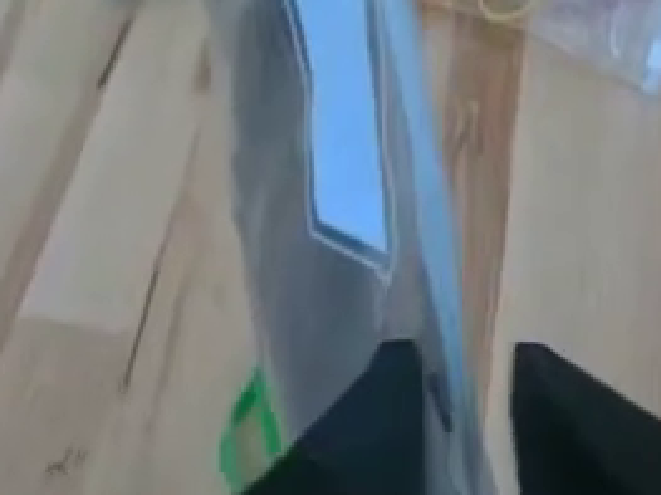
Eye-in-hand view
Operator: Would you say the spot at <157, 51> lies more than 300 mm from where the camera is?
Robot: yes
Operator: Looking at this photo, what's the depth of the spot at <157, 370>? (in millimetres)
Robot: 309 mm
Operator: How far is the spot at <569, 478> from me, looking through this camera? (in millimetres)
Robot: 75 mm
